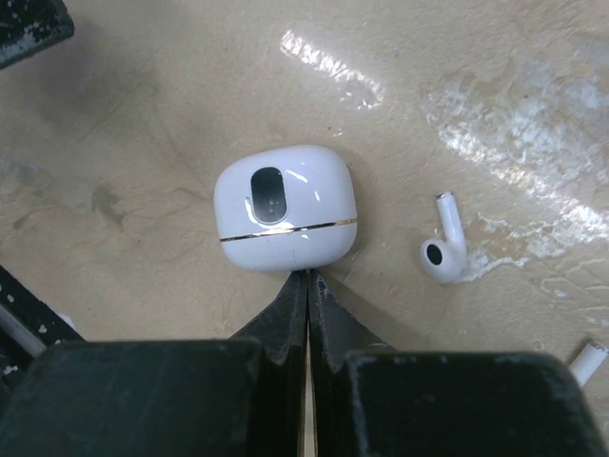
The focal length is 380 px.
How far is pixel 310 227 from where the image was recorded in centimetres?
12.5

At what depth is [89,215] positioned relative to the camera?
184 millimetres

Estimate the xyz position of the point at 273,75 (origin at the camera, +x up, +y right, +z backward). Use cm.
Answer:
(6.4, -1.5, -15.0)

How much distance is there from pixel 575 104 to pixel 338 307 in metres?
0.102

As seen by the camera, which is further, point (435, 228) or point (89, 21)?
point (89, 21)

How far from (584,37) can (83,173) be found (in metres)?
0.212

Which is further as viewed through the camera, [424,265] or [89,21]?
[89,21]

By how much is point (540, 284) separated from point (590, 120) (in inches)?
2.21

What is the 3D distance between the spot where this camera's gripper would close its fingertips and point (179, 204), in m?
0.069

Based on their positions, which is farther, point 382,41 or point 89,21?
point 89,21

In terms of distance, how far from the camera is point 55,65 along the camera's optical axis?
0.181 meters

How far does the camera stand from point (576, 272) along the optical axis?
0.125 m

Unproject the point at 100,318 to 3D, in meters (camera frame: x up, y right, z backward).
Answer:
(-0.043, -0.108, -0.189)

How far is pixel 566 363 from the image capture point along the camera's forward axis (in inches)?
5.06

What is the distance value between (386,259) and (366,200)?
0.078 feet

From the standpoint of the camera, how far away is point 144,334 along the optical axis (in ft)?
0.595

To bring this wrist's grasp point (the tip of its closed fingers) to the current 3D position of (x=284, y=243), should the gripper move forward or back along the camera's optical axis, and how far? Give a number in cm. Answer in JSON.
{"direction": "back", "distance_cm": 2.2}

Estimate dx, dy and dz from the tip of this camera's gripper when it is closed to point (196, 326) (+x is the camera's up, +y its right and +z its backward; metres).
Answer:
(-0.024, -0.052, -0.022)

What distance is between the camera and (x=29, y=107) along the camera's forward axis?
188mm

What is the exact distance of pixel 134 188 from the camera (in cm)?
17.5

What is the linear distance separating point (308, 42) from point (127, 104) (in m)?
0.089

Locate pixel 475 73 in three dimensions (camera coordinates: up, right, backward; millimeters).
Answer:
(56, 56, -128)

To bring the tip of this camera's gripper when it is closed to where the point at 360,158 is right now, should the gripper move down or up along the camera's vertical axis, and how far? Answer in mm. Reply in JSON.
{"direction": "up", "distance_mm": 47}

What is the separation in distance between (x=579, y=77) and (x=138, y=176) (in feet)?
0.582

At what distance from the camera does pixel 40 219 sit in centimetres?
19.4
